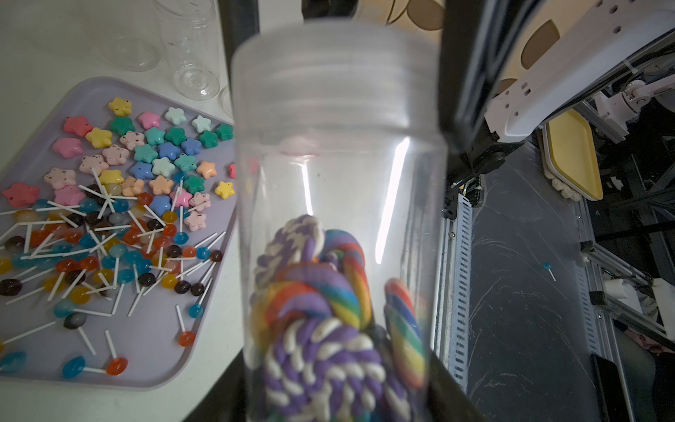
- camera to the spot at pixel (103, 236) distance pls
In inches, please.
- 9.9 in
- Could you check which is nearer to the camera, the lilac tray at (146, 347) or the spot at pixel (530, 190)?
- the lilac tray at (146, 347)
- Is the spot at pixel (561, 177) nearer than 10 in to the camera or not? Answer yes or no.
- no
